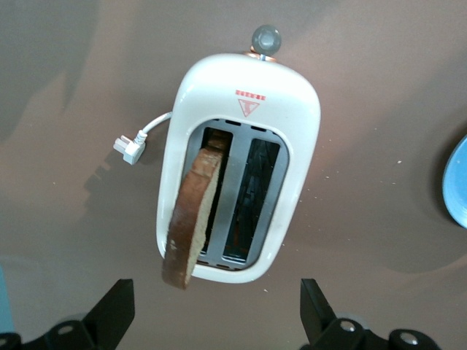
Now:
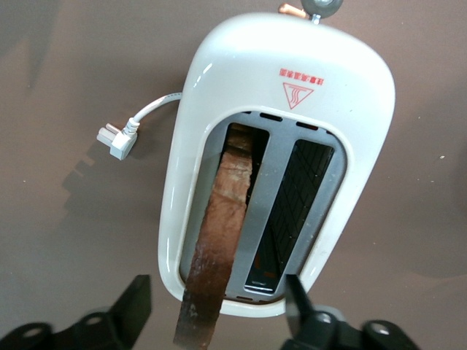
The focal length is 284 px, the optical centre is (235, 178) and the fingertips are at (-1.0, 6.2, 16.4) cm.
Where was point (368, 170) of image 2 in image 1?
[306, 161]
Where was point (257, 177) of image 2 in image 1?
[226, 166]
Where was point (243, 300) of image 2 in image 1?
[221, 268]
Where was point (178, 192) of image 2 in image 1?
[170, 178]
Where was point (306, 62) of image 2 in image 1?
[253, 85]
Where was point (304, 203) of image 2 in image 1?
[263, 188]
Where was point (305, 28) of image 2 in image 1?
[253, 63]
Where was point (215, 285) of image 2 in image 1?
[187, 226]
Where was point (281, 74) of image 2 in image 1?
[236, 93]
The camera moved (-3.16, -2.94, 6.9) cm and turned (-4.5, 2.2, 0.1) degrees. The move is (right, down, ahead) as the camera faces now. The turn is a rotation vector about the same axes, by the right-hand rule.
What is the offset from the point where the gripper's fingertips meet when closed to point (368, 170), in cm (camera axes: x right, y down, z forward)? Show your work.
Same point in image 1: (306, 161)
Lens distortion: small
Without the rotation = (306, 161) rotated by (4.5, -2.2, -0.1) degrees = (295, 139)
Shift in x = 295 - 368 = -73 px
Pixels from centre = 295 - 235 = 60 px
Depth = (focal length * move right - pixels from centre * move ahead) / shift = (284 * (-3.16) - 60 * 6.9) / (-73) = (-897.44 - 414) / (-73) = -1311.44 / (-73) = 18.0 cm
Right of the camera = (x - centre x) * depth / focal length = (368 - 235) * 18.0 / 284 = 8.4 cm
Down from the camera = (y - centre y) * depth / focal length = (170 - 178) * 18.0 / 284 = -0.5 cm
Offset = (right, down, depth) - fingertips = (8.4, -0.5, 18.0) - (-1.0, 6.2, 16.4) = (9.4, -6.7, 1.6) cm
Between the fingers? no
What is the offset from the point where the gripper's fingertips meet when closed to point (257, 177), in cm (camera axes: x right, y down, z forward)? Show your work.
Same point in image 1: (226, 166)
Lens distortion: small
Without the rotation = (226, 166) rotated by (4.5, -2.2, -0.1) degrees = (215, 144)
Shift in x = 215 - 257 = -42 px
Pixels from centre = 215 - 235 = -20 px
Depth = (focal length * move right - pixels from centre * move ahead) / shift = (284 * (-3.16) - (-20) * 6.9) / (-42) = (-897.44 - (-138)) / (-42) = -759.44 / (-42) = 18.1 cm
Right of the camera = (x - centre x) * depth / focal length = (257 - 235) * 18.1 / 284 = 1.4 cm
Down from the camera = (y - centre y) * depth / focal length = (177 - 178) * 18.1 / 284 = -0.1 cm
Offset = (right, down, depth) - fingertips = (1.4, -0.1, 18.1) - (-1.0, 6.2, 16.4) = (2.4, -6.3, 1.7) cm
Between the fingers? no
